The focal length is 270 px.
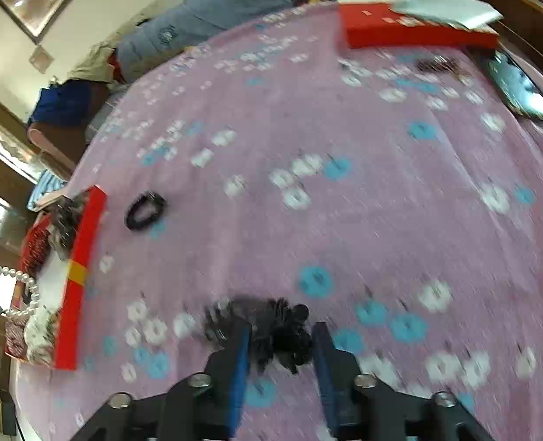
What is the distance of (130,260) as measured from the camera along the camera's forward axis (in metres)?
0.261

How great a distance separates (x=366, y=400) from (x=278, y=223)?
15.8cm

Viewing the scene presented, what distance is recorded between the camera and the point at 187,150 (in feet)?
1.046

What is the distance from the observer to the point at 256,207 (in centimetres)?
22.7

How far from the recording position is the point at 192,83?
44.5cm

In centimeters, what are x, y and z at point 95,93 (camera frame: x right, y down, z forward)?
(-128.4, -98.7, 151.1)

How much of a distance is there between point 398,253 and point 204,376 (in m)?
0.143

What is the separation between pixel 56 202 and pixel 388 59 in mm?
516

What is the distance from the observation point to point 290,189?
224 millimetres

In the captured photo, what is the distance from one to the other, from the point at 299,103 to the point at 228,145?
9.2 centimetres

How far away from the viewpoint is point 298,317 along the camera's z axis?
0.506 feet

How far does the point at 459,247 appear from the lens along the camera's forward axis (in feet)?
0.485

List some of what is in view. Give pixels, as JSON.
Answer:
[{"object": "phone", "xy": [520, 89]}, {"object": "black fluffy hair tie", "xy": [271, 330]}, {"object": "red box", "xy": [411, 28]}]

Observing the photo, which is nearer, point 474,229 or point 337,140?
point 474,229

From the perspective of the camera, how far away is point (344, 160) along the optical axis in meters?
0.218

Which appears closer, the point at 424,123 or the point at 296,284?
the point at 296,284

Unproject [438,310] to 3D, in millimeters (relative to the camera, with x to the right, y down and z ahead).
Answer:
(103, 52, 135)

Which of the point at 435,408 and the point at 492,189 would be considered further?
the point at 492,189
